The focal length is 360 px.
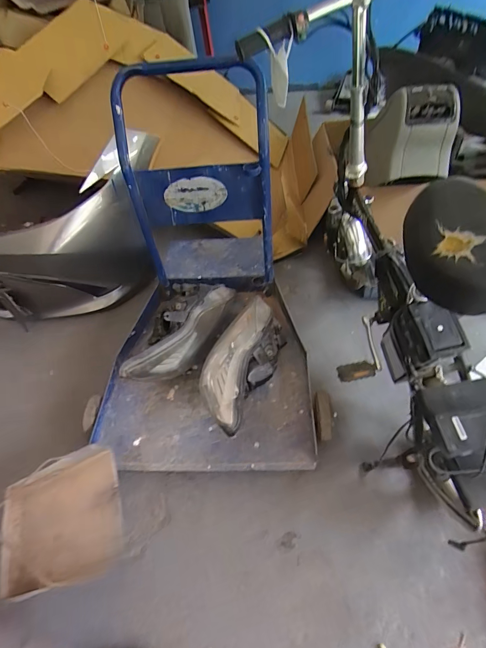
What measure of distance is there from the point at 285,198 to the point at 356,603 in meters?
1.569

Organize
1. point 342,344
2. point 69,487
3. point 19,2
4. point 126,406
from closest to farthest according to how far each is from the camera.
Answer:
point 69,487 < point 126,406 < point 342,344 < point 19,2

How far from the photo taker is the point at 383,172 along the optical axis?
141.1cm

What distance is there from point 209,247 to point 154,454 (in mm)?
911

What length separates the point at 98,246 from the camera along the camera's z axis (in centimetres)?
144.6

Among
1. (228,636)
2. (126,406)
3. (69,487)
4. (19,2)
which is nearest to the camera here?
(228,636)

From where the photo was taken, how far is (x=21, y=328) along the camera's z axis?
1.556m

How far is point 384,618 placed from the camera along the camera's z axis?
836mm

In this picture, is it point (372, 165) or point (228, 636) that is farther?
point (372, 165)

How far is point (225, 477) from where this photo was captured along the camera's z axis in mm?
1055

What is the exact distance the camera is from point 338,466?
1.070 metres

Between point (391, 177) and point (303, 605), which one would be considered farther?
point (391, 177)

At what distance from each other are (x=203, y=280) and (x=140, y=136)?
60.6 cm

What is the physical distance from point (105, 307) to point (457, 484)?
4.616 feet

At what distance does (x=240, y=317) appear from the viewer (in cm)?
129.2

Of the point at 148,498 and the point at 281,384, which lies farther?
the point at 281,384

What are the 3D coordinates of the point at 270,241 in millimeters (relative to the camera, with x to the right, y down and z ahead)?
(95, -288, 1243)

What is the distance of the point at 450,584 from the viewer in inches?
33.63

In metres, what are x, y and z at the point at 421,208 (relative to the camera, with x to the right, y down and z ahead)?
(0.292, -0.189, 0.582)

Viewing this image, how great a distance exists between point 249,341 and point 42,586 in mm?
761

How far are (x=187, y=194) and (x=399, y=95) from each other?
810 mm

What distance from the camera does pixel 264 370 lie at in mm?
1076

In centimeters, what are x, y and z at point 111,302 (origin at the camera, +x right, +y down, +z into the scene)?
(-58.0, -9.4, 156.7)
